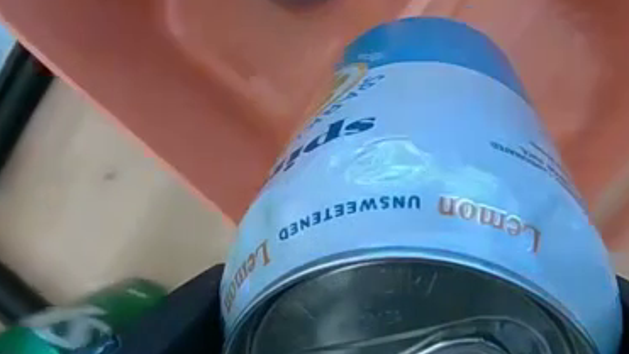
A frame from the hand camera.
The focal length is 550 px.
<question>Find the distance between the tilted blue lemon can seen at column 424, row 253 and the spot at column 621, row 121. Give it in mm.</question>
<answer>225 mm</answer>
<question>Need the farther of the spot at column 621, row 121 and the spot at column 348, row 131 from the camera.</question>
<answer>the spot at column 621, row 121</answer>
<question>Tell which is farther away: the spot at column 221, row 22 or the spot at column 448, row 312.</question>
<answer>the spot at column 221, row 22</answer>
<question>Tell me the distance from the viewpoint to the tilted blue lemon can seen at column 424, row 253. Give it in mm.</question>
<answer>70 mm</answer>
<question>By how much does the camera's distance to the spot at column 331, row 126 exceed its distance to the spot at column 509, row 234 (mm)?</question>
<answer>25 mm</answer>
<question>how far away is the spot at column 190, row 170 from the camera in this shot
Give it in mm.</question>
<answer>239 mm</answer>
